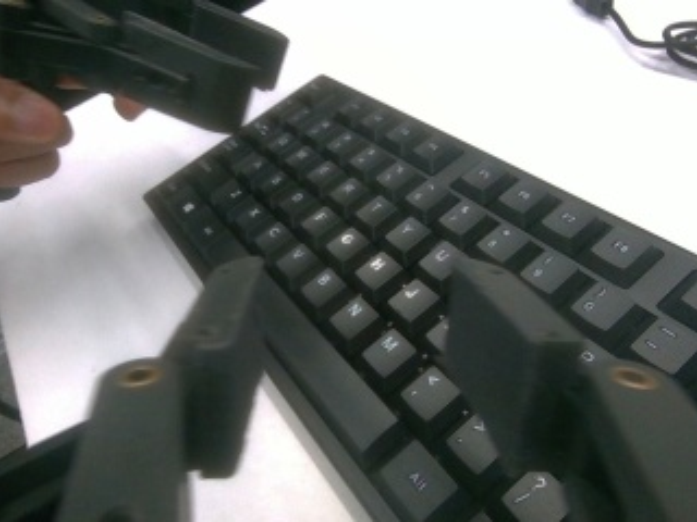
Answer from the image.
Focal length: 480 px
**Question:** delta depth the spot at pixel (399, 155) vs the spot at pixel (593, 407)?
**Answer:** by 15.5 cm

**Question:** Is the spot at pixel (421, 375) or is the spot at pixel (652, 153) the farther one from the camera?
**Answer:** Farther: the spot at pixel (652, 153)

**Question:** Let me know the depth of the spot at pixel (316, 233).
**Answer:** I'd estimate 19.6 cm.

**Question:** How far away from the viewer does the spot at pixel (59, 253) sit?
**Answer:** About 25.9 cm.

**Question:** Say the depth of the spot at pixel (133, 185).
**Answer:** I'd estimate 28.4 cm.

